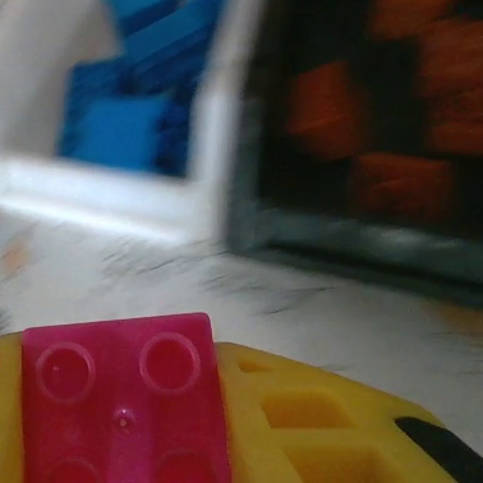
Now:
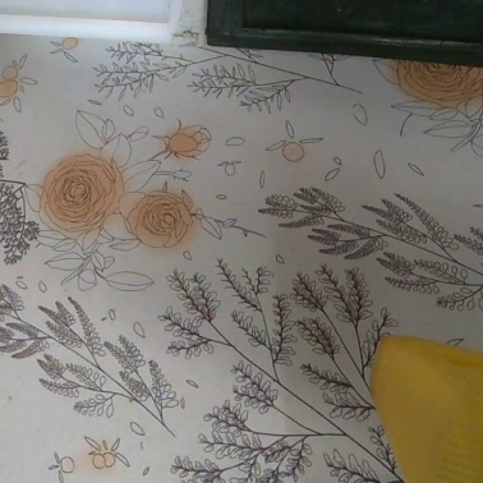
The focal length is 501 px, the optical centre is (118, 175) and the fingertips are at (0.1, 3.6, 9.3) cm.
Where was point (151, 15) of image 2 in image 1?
[163, 217]
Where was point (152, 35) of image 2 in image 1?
[165, 233]
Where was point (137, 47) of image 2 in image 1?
[146, 240]
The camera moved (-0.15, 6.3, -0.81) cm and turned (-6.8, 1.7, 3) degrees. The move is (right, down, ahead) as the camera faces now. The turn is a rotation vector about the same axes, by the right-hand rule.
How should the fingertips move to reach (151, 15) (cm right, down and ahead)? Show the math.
In image 1: (163, 217)
Lens distortion: small
Without the rotation = (163, 217) rotated by (6.8, -1.7, -3) degrees = (149, 155)
Shift in y = 155 - 15 = 140 px
Pixels from centre = 155 - 175 = -20 px
Depth = (focal length × move down - pixels from centre × move ahead) / shift = (501 × 6.3 - (-20) × (-0.81)) / 140 = (3156.3 - 16.2) / 140 = 3140.1 / 140 = 22.4 cm
Right of the camera = (x - centre x) × depth / focal length = (151 - 118) × 22.4 / 501 = 1.5 cm
Down from the camera = (y - centre y) × depth / focal length = (15 - 175) × 22.4 / 501 = -7.2 cm
Offset = (right, down, depth) - fingertips = (1.5, -7.2, 22.4) - (0.1, 3.6, 9.3) = (1.4, -10.8, 13.1) cm
Between the fingers? no
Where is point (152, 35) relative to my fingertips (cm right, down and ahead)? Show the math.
In image 1: (165, 233)
Lens distortion: small
Without the rotation = (165, 233) rotated by (6.8, -1.7, -3) degrees = (151, 171)
Shift in y = 171 - 35 = 136 px
Pixels from centre = 171 - 175 = -4 px
Depth = (focal length × move down - pixels from centre × move ahead) / shift = (501 × 6.3 - (-4) × (-0.81)) / 136 = (3156.3 - 3.24) / 136 = 3153.06 / 136 = 23.2 cm
Right of the camera = (x - centre x) × depth / focal length = (152 - 118) × 23.2 / 501 = 1.6 cm
Down from the camera = (y - centre y) × depth / focal length = (35 - 175) × 23.2 / 501 = -6.5 cm
Offset = (right, down, depth) - fingertips = (1.6, -6.5, 23.2) - (0.1, 3.6, 9.3) = (1.5, -10.1, 13.9) cm
Between the fingers? no
